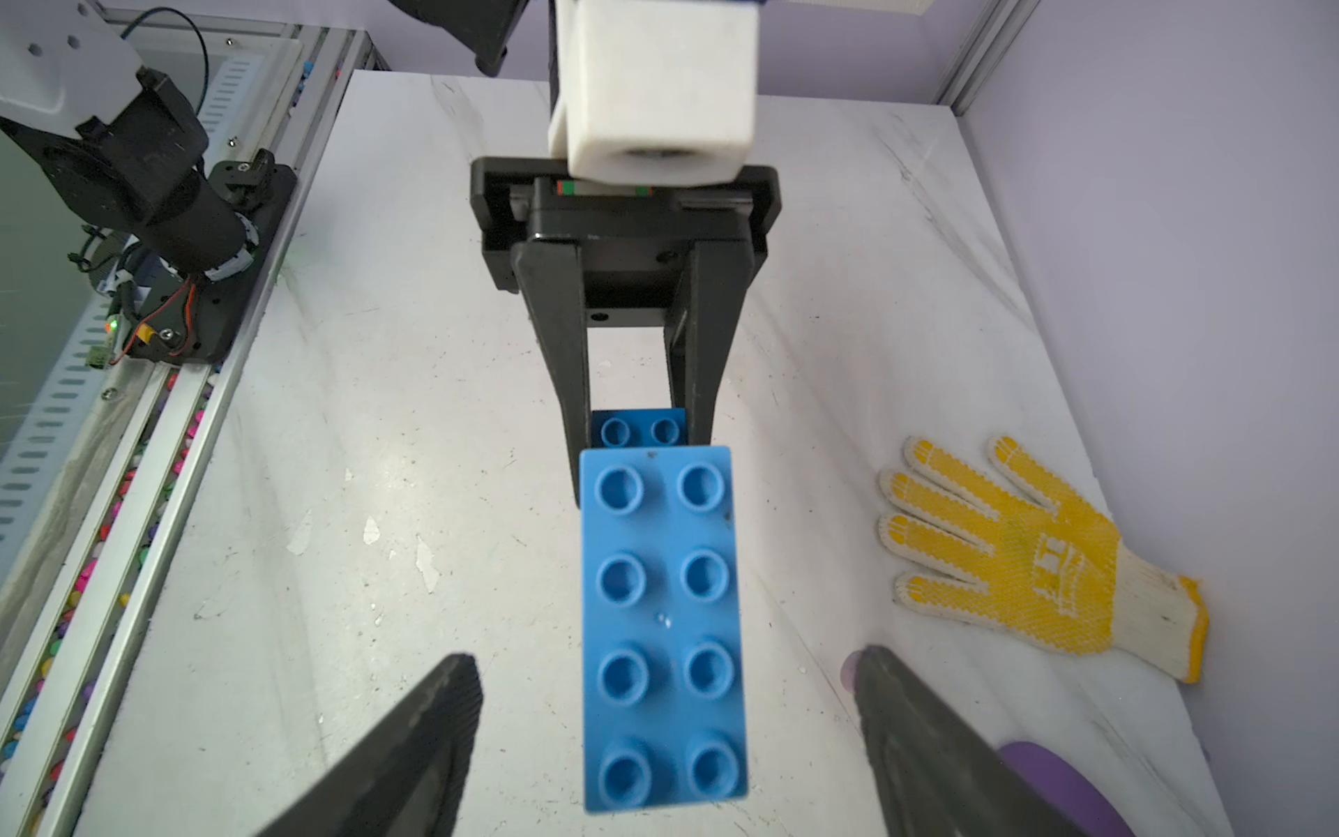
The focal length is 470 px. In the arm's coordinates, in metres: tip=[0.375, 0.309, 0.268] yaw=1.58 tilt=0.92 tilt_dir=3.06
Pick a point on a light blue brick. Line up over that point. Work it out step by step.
Light blue brick: pixel (664, 622)
Where the gripper would land: (665, 677)
Gap right in the picture ≈ -0.001 m
Gap up in the picture ≈ 0.009 m
Picture right, in the arm's axes = (cos(yaw), sin(yaw)) = (cos(1.58), sin(1.58)) = (-0.009, 1.000)
Picture up, in the arm's axes = (-sin(yaw), cos(yaw)) = (-1.000, -0.009)
Move = gap right × picture right + gap up × picture up = -0.001 × (-0.009, 1.000) + 0.009 × (-1.000, -0.009) = (-0.009, -0.001) m
Target = tip + move = (0.375, 0.309) + (-0.009, -0.001) = (0.366, 0.308) m
Length of the move = √((-0.009)² + (-0.001)²) = 0.009 m
Lined up already (within 0.02 m)? 0.009 < 0.02, so yes
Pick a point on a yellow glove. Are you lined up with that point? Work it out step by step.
Yellow glove: pixel (1030, 559)
Where the gripper would land: (665, 677)
Gap right in the picture ≈ 0.307 m
Gap up in the picture ≈ 0.067 m
Picture right, in the arm's axes = (cos(yaw), sin(yaw)) = (cos(1.58), sin(1.58)) = (-0.009, 1.000)
Picture up, in the arm's axes = (-sin(yaw), cos(yaw)) = (-1.000, -0.009)
Move = gap right × picture right + gap up × picture up = 0.307 × (-0.009, 1.000) + 0.067 × (-1.000, -0.009) = (-0.070, 0.306) m
Target = tip + move = (0.375, 0.309) + (-0.070, 0.306) = (0.305, 0.615) m
Length of the move = √((-0.070)² + 0.306²) = 0.314 m
Lined up (within 0.02 m)? 0.314 ≥ 0.02, so no
